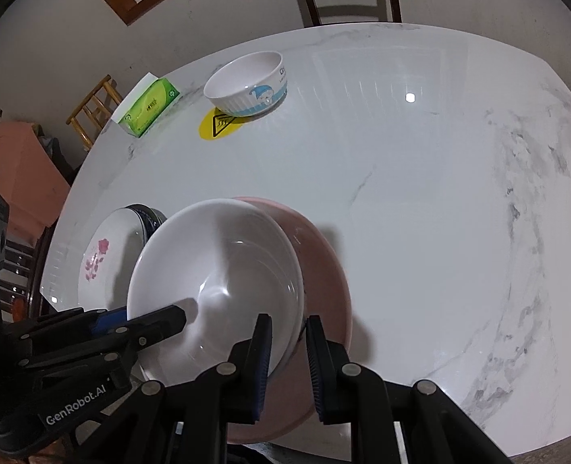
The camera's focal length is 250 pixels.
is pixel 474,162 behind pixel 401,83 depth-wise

No.

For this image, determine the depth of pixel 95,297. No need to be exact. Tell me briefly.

I'd estimate 27 cm.

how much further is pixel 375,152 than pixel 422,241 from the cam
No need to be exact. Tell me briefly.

Estimated 5 cm.

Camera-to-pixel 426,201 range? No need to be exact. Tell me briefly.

Estimated at 19 cm.

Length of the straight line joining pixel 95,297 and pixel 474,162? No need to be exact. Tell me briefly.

Roughly 50 cm.

